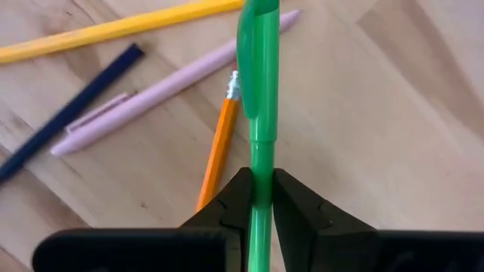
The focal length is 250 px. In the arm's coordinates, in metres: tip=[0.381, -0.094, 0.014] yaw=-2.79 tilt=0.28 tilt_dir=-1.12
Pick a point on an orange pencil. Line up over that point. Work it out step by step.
Orange pencil: at (219, 147)
Going straight down, the gripper lands at: (263, 167)
Error right in the image ≈ -0.024 m
Error up in the image ≈ 0.012 m
Image right, in the arm's axes = (cos(yaw), sin(yaw)) = (cos(-2.79), sin(-2.79)) = (-0.939, -0.344)
Image up, in the arm's axes = (-sin(yaw), cos(yaw)) = (0.344, -0.939)
Move = error right * image right + error up * image up = -0.024 * (-0.939, -0.344) + 0.012 * (0.344, -0.939) = (0.027, -0.003) m
New position = tip + move = (0.381, -0.094) + (0.027, -0.003) = (0.408, -0.097) m
Length of the move = sqrt(0.027^2 + (-0.003)^2) = 0.027 m
Lined up to begin with (within 0.02 m)? 0.027 >= 0.02, so no
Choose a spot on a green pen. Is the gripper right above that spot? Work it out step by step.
Green pen: at (257, 90)
Going straight down, the gripper lands at: (263, 167)
Error right in the image ≈ -0.004 m
Error up in the image ≈ 0.038 m
Image right, in the arm's axes = (cos(yaw), sin(yaw)) = (cos(-2.79), sin(-2.79)) = (-0.939, -0.344)
Image up, in the arm's axes = (-sin(yaw), cos(yaw)) = (0.344, -0.939)
Move = error right * image right + error up * image up = -0.004 * (-0.939, -0.344) + 0.038 * (0.344, -0.939) = (0.017, -0.034) m
New position = tip + move = (0.381, -0.094) + (0.017, -0.034) = (0.398, -0.128) m
Length of the move = sqrt(0.017^2 + (-0.034)^2) = 0.038 m
Lined up (within 0.02 m)? 0.038 >= 0.02, so no
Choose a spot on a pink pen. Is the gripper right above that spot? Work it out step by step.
Pink pen: at (166, 87)
Going straight down, the gripper lands at: (263, 167)
Error right in the image ≈ -0.053 m
Error up in the image ≈ 0.045 m
Image right, in the arm's axes = (cos(yaw), sin(yaw)) = (cos(-2.79), sin(-2.79)) = (-0.939, -0.344)
Image up, in the arm's axes = (-sin(yaw), cos(yaw)) = (0.344, -0.939)
Move = error right * image right + error up * image up = -0.053 * (-0.939, -0.344) + 0.045 * (0.344, -0.939) = (0.065, -0.024) m
New position = tip + move = (0.381, -0.094) + (0.065, -0.024) = (0.446, -0.118) m
Length of the move = sqrt(0.065^2 + (-0.024)^2) = 0.069 m
Lined up (within 0.02 m)? 0.069 >= 0.02, so no
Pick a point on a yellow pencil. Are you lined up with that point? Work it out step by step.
Yellow pencil: at (113, 29)
Going straight down, the gripper lands at: (263, 167)
Error right in the image ≈ -0.079 m
Error up in the image ≈ 0.075 m
Image right, in the arm's axes = (cos(yaw), sin(yaw)) = (cos(-2.79), sin(-2.79)) = (-0.939, -0.344)
Image up, in the arm's axes = (-sin(yaw), cos(yaw)) = (0.344, -0.939)
Move = error right * image right + error up * image up = -0.079 * (-0.939, -0.344) + 0.075 * (0.344, -0.939) = (0.100, -0.043) m
New position = tip + move = (0.381, -0.094) + (0.100, -0.043) = (0.481, -0.137) m
Length of the move = sqrt(0.100^2 + (-0.043)^2) = 0.109 m
Lined up (within 0.02 m)? 0.109 >= 0.02, so no
